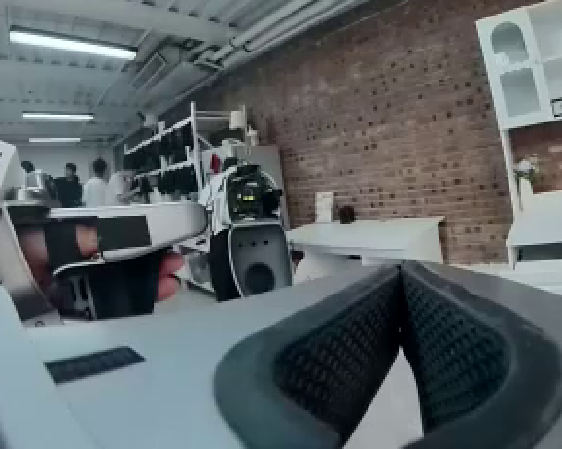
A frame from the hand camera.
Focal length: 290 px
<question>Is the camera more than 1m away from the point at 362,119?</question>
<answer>Yes</answer>
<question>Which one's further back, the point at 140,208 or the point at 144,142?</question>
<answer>point at 144,142</answer>
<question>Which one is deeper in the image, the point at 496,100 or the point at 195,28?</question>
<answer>point at 195,28</answer>
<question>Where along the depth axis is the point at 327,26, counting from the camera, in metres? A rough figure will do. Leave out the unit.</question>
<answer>2.2</answer>
